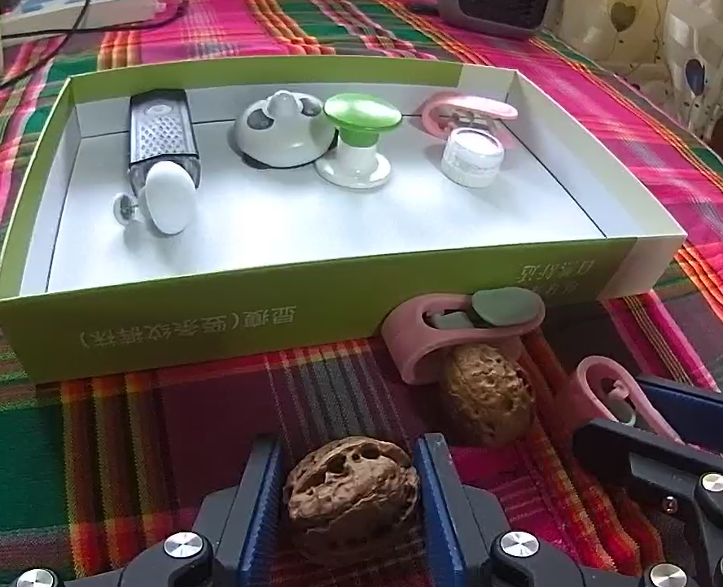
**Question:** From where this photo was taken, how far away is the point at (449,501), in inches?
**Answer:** About 3.5 inches

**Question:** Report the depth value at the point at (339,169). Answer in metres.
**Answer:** About 0.211 metres

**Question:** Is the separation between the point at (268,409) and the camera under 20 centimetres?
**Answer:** Yes

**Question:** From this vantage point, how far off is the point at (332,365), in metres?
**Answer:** About 0.148 metres

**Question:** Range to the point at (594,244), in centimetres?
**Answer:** About 15.5 centimetres

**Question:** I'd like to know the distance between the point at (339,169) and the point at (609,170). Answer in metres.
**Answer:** About 0.126 metres

